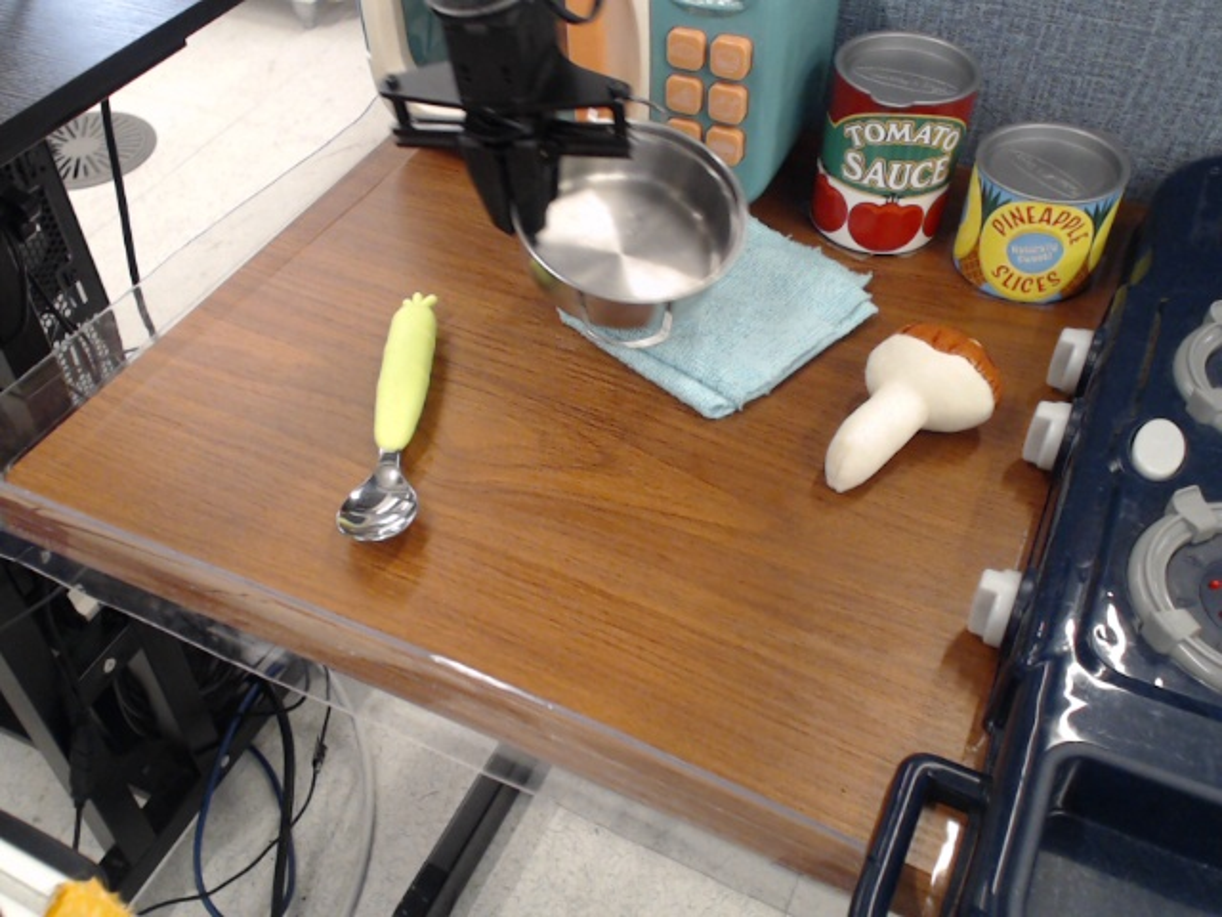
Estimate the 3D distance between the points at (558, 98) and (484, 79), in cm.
2.9
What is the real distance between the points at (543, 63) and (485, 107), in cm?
3.0
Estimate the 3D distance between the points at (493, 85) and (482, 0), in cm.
3.7
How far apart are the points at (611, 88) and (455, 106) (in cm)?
6.2
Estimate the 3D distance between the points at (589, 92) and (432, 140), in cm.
7.4
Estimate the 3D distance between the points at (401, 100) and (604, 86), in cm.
8.3
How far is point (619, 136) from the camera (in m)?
0.455
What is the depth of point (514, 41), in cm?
42.4
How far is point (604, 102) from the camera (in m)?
0.441
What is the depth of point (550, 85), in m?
0.451
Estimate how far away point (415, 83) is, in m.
0.463
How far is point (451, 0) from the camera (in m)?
0.412
